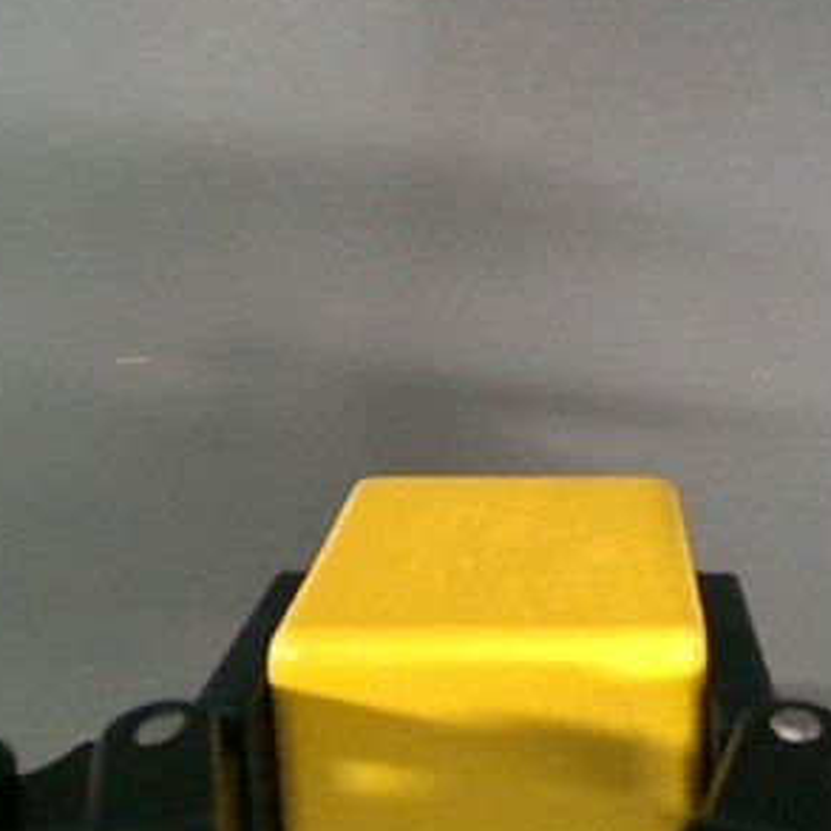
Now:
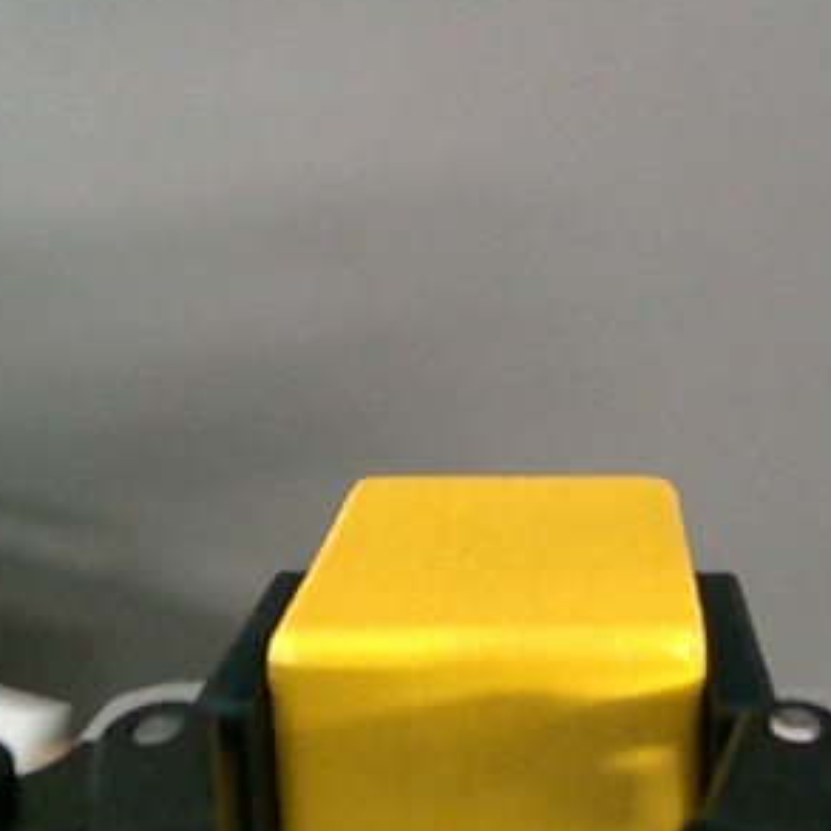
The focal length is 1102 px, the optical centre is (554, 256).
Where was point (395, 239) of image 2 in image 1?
out of view
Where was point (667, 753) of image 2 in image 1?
moved
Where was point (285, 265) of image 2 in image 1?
out of view
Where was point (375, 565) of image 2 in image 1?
moved
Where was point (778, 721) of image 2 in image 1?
on the gripper
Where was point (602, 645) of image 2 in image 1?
moved
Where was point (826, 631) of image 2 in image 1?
out of view
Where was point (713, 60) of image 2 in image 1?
out of view
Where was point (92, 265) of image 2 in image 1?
out of view
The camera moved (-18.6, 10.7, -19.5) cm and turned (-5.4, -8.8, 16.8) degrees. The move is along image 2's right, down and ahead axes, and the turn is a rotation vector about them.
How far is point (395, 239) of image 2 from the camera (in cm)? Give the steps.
Match in image 1: out of view, so can't triangulate
Depth by eye ≈ 50.6 cm
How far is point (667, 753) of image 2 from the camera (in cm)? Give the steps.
Match in image 1: it moved, so can't triangulate
Depth by eye ≈ 12.0 cm
